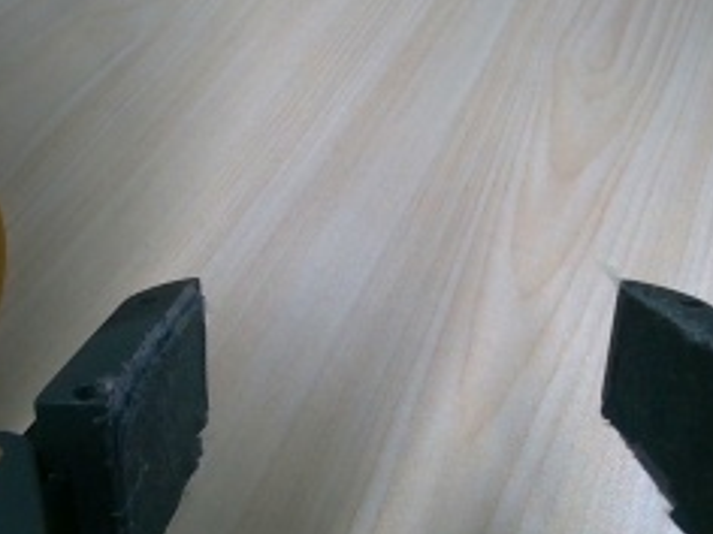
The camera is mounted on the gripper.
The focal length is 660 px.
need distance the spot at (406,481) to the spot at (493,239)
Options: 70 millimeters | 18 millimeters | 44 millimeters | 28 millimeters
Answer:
70 millimeters
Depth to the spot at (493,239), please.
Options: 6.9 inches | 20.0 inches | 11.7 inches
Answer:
6.9 inches
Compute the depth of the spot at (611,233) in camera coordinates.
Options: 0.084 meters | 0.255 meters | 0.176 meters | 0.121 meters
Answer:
0.176 meters
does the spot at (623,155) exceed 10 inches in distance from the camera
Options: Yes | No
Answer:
No
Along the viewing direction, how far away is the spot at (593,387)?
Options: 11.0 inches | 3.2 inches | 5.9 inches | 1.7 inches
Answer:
5.9 inches
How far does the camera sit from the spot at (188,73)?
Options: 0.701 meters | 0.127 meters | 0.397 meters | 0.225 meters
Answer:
0.225 meters
